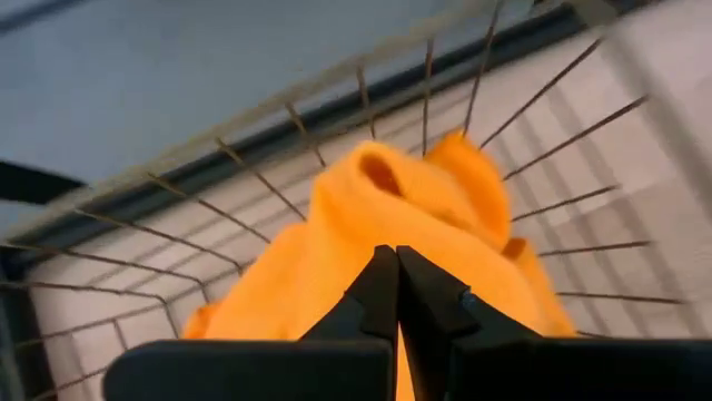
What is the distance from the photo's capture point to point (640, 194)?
0.230 m

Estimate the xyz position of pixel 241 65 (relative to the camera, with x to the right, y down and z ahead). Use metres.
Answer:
(-0.086, -0.102, 0.264)

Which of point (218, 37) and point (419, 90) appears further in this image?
point (218, 37)

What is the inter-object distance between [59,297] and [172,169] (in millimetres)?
123

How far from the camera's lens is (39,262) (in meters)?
0.249

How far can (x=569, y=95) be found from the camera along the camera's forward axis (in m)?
0.241

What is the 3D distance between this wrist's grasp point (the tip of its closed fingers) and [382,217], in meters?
0.048

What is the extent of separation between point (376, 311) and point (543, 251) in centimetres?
20.0

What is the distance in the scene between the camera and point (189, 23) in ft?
0.915

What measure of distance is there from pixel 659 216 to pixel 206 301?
300mm

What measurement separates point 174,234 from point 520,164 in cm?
23.9

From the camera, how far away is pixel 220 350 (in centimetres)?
3.5

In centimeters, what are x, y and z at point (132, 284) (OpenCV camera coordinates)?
(-15.6, 5.5, 24.6)

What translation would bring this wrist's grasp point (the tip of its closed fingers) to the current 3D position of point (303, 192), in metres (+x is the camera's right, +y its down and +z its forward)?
(-0.048, -0.027, 0.134)

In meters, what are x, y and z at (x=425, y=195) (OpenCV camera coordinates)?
(0.029, -0.004, 0.159)

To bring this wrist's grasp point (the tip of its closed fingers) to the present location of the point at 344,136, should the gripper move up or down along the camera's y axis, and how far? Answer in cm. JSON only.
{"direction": "up", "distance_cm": 6.6}

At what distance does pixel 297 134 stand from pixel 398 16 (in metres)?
0.117

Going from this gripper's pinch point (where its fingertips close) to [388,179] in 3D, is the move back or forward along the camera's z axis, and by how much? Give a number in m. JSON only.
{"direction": "forward", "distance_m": 0.053}

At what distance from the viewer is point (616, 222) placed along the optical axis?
22.9cm

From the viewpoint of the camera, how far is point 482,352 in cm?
4.7

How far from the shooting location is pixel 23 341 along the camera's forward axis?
0.236 metres

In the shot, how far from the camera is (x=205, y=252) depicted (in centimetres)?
23.6

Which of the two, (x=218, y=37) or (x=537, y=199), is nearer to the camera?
(x=537, y=199)

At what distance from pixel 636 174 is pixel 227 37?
0.302m
